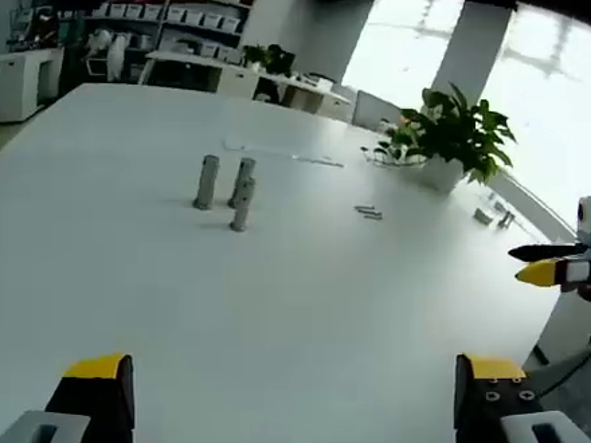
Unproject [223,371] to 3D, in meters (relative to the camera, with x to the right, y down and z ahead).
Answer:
(-0.051, 0.107, 0.179)

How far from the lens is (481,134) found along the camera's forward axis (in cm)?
73.4

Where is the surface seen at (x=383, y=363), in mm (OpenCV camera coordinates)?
(82, 129, 229)

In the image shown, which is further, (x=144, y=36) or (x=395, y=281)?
(x=144, y=36)

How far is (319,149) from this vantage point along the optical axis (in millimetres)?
733

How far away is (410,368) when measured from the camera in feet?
0.756

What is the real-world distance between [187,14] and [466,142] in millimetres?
5051

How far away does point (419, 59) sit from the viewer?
2.782 m

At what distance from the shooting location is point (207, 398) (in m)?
0.157

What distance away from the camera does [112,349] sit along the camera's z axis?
0.510 feet

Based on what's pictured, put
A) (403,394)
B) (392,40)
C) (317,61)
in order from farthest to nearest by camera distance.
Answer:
1. (317,61)
2. (392,40)
3. (403,394)

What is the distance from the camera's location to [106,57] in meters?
2.779

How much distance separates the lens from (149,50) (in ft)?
12.483

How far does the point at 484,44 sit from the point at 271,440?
127.42 inches

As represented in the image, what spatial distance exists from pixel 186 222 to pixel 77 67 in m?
4.174

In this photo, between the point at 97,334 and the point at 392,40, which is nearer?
the point at 97,334

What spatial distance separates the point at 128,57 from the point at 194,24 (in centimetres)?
126.3

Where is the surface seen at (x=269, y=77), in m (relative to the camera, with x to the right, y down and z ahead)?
(-0.291, -1.658, 2.948)

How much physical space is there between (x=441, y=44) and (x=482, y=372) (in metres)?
3.570

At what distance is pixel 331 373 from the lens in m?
0.205

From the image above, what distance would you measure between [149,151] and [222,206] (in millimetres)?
191

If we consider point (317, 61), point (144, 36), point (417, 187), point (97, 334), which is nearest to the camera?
point (97, 334)

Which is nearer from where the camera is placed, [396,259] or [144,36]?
[396,259]
